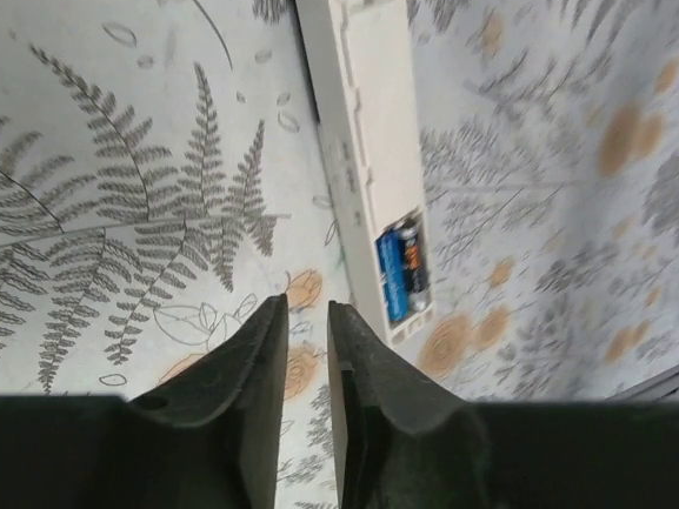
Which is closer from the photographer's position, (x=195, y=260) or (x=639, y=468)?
(x=639, y=468)

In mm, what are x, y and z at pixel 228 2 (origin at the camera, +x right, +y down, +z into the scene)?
(-33, -74, 146)

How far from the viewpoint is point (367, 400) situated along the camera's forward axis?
7.8 cm

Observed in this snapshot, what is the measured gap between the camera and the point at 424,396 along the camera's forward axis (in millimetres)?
80

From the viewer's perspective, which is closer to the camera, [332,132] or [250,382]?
[250,382]

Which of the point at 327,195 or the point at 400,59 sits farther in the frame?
the point at 327,195

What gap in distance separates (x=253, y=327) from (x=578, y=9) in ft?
0.764

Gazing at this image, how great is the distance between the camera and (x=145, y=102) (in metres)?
0.142

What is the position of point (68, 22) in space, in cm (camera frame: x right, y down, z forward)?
(-6.9, -5.9, 12.3)

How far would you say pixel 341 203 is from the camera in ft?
0.638

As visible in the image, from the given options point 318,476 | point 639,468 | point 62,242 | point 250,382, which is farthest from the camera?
point 318,476

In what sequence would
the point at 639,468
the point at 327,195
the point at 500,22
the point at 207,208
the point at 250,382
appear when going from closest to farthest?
the point at 639,468 → the point at 250,382 → the point at 207,208 → the point at 327,195 → the point at 500,22

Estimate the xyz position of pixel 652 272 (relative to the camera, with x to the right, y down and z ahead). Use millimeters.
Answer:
(269, 15, 447)

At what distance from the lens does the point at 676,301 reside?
519mm

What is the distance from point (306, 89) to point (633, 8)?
0.215 metres

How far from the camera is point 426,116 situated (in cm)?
21.2

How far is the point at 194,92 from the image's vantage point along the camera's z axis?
149 millimetres

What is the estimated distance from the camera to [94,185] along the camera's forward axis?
0.464 ft

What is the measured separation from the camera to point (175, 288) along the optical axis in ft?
0.556

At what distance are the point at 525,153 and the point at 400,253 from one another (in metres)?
0.109

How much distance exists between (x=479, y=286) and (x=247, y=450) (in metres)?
0.232

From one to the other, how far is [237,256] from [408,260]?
0.227 feet

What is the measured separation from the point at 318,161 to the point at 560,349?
0.285 metres
